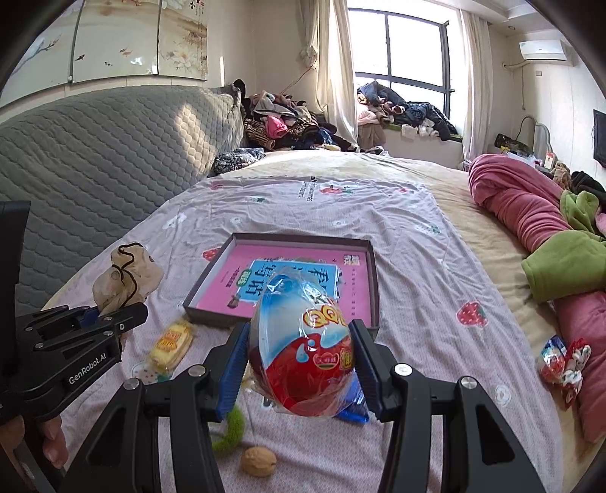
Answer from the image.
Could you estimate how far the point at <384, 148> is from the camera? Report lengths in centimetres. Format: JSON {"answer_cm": 236.1}
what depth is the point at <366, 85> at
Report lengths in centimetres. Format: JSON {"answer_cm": 222.3}
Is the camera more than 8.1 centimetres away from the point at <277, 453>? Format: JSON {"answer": true}
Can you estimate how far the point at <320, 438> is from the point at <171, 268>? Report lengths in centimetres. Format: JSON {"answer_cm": 44.0}
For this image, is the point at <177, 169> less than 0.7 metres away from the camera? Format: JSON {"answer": false}
